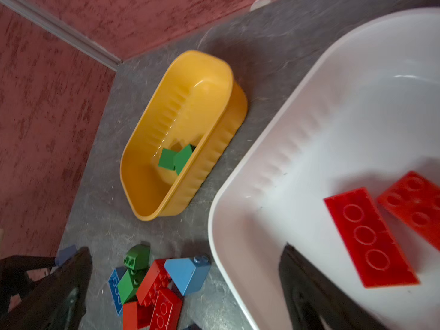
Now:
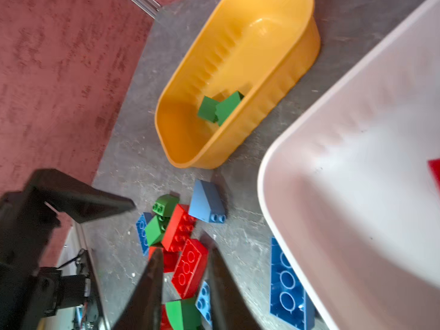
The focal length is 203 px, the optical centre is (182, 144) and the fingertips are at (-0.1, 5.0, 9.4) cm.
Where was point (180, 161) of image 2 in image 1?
[144, 214]
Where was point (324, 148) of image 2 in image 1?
[260, 190]
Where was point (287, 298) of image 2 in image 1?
out of view
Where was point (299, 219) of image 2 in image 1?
[246, 256]
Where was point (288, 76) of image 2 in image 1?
[226, 131]
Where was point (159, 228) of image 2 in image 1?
[132, 282]
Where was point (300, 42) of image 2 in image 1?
[229, 107]
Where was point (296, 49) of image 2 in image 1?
[227, 111]
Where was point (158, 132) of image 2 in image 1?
[123, 185]
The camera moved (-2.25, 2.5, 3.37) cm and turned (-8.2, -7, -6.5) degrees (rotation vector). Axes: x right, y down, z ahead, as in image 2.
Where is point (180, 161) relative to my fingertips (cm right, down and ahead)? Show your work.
Match in image 1: (144, 214)
Lens distortion: small, but non-square pixels can throw off triangulation
Depth ≈ 29.5 cm
Right of the camera ≈ -0.3 cm
Down from the camera ≈ 2.3 cm
From the fingertips = (right, down, depth) − fingertips = (-0.3, 2.3, 29.5) − (-0.1, 5.0, 9.4) = (-0.2, -2.7, 20.1) cm
Between the fingers? no
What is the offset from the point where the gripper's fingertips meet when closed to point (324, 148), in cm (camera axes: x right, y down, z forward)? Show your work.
Match in image 1: (260, 190)
Lens distortion: small
With the camera's turn undone = (260, 190) rotated by (8.2, 7, 6.5) degrees = (283, 172)
Parallax in x = 283 − 324 = -41 px
Pixels from centre = 283 − 182 = 101 px
Depth = (focal length × move right − pixels from centre × move ahead) ÷ parallax = (203 × (-2.25) − 101 × 3.37) ÷ (-41) = (-456.75 − 340.37) ÷ (-41) = -797.12 ÷ (-41) = 19.4 cm
Right of the camera ≈ 13.7 cm
Down from the camera ≈ 0.3 cm
From the fingertips = (right, down, depth) − fingertips = (13.7, 0.3, 19.4) − (-0.1, 5.0, 9.4) = (13.8, -4.7, 10.0) cm
Between the fingers? no
